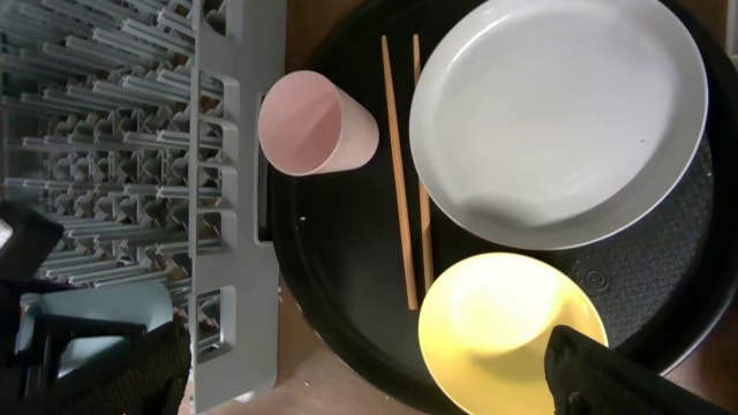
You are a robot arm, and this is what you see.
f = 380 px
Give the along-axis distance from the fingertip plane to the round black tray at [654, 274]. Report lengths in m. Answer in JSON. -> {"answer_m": 0.137}
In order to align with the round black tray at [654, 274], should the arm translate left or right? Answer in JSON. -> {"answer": "right"}
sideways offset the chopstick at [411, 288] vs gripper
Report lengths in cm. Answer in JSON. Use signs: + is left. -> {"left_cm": -3.8}
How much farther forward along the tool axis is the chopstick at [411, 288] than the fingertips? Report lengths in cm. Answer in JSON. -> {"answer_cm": 19.4}
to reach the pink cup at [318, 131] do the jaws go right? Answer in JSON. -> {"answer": false}
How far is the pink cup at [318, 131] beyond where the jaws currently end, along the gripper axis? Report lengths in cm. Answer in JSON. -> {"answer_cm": 22.4}
